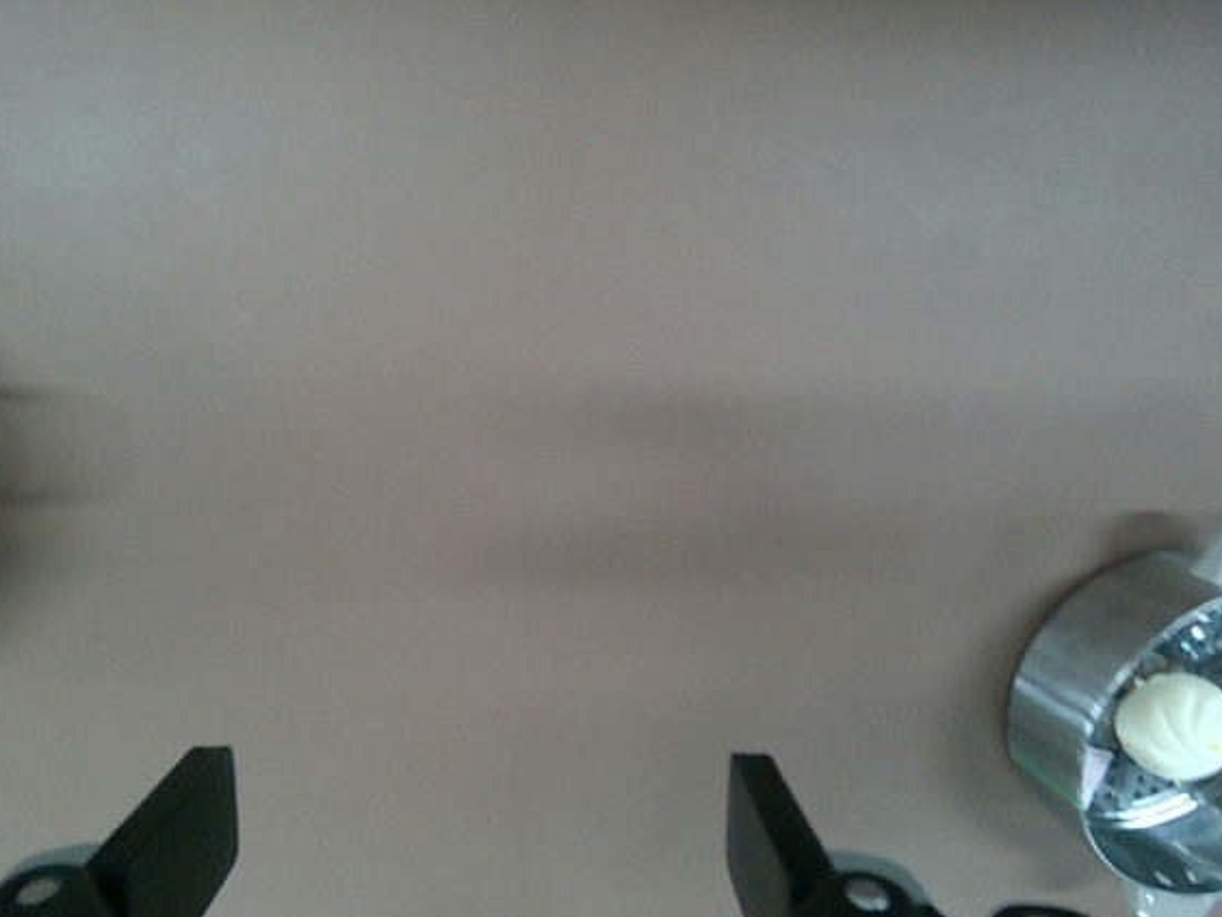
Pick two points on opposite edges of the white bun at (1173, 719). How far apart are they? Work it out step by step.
Physical size ~ 7.9 cm
Opposite edges: (1173, 673), (1173, 781)
Size in the image = 781 - 673 = 108 px
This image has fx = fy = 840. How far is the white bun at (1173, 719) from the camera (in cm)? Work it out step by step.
Distance = focal length * physical size / size in the image = 840 * 7.9 / 108 = 61.4 cm
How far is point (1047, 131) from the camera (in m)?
0.53
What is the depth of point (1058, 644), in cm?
59.0
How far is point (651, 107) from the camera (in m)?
0.50
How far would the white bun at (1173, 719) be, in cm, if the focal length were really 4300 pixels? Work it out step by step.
Distance = focal length * physical size / size in the image = 4300 * 7.9 / 108 = 314.5 cm
